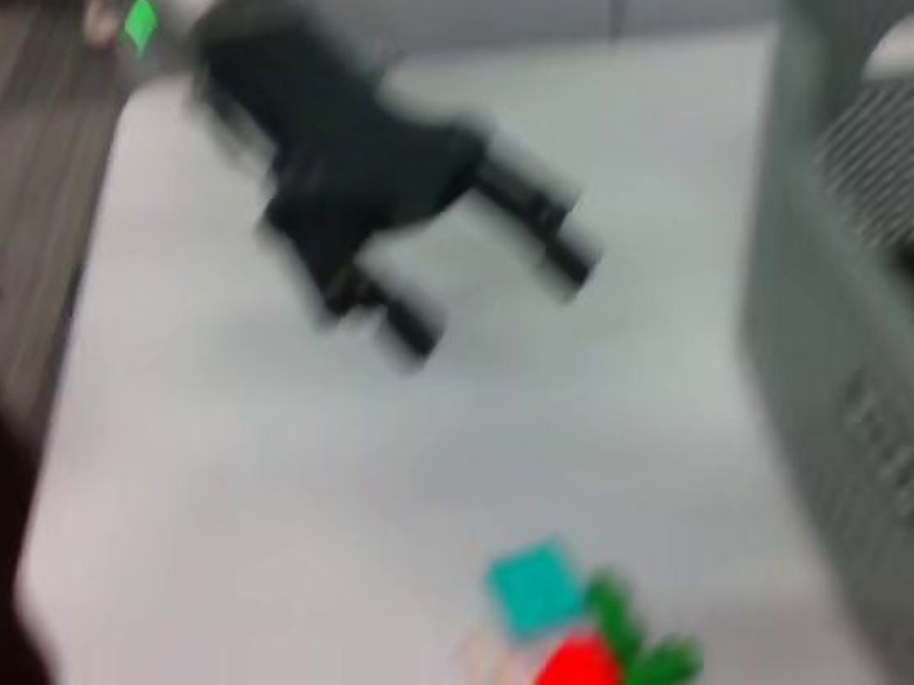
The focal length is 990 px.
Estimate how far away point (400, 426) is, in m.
0.457
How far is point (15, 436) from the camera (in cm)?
81.4
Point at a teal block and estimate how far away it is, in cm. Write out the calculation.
Pixel: (535, 588)
Opposite edges: (500, 608), (575, 571)
Size in the image = √((575 - 500)² + (608 - 571)²) = 84 px
True size ≈ 3.3 cm
Depth = focal length · true size / size in the image = 990 · 3.3 / 84 = 38.9 cm
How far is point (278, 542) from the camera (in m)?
0.416
